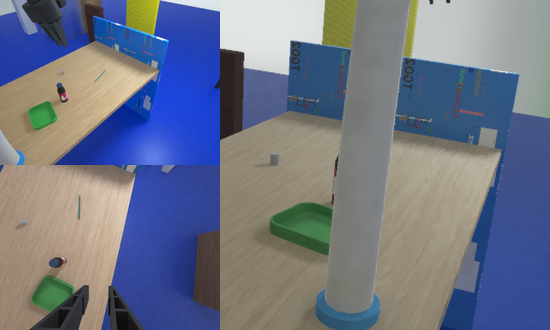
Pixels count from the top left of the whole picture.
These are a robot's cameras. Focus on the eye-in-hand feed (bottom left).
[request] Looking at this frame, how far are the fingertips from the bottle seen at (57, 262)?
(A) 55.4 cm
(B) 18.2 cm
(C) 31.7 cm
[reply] (C)
